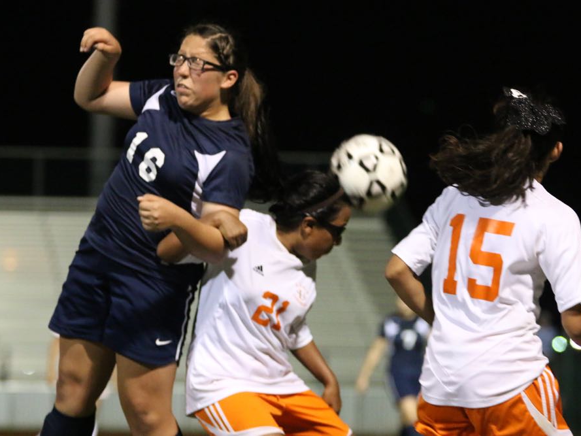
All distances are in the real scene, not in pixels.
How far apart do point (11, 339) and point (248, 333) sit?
1737cm

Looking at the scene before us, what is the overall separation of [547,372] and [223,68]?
1.69 metres

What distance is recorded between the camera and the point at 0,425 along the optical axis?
71.0 feet

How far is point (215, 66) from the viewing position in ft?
25.4

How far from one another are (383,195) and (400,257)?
5.83ft

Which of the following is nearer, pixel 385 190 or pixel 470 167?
pixel 470 167

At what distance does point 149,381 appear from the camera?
780cm

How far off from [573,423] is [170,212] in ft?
52.0

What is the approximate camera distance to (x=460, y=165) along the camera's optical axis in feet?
23.1

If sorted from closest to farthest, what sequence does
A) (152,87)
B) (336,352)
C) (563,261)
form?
(563,261) → (152,87) → (336,352)

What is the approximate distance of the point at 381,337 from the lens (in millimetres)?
18183

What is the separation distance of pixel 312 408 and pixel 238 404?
547 mm

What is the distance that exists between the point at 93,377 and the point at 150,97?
3.48 feet

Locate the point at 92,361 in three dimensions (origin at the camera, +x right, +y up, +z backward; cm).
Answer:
(-71, -52, -784)

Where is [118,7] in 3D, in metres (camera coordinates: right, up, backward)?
(-3.31, 4.05, -42.02)

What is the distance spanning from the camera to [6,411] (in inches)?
854

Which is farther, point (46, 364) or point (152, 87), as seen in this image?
point (46, 364)

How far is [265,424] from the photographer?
26.2 ft

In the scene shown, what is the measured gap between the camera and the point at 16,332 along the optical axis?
1011 inches

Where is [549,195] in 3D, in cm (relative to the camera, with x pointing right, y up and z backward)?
(83, 7, -701)

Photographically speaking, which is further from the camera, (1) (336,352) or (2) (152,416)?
(1) (336,352)

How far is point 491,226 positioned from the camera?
688cm

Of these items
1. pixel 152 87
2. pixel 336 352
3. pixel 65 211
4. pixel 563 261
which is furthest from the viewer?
pixel 65 211
